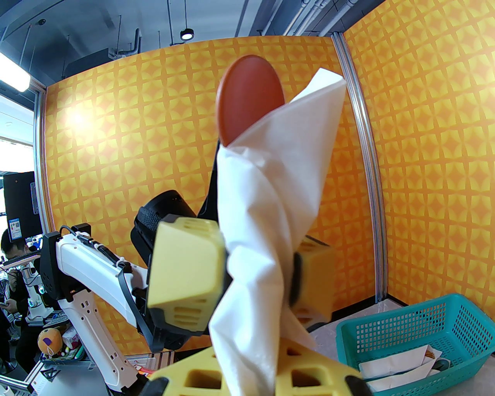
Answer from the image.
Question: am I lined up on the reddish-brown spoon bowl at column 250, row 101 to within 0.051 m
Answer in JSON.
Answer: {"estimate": false}

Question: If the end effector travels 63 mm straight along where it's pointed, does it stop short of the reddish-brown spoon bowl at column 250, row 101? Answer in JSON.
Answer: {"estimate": false}

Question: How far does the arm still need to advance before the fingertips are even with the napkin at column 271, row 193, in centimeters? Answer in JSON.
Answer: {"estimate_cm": 1.6}

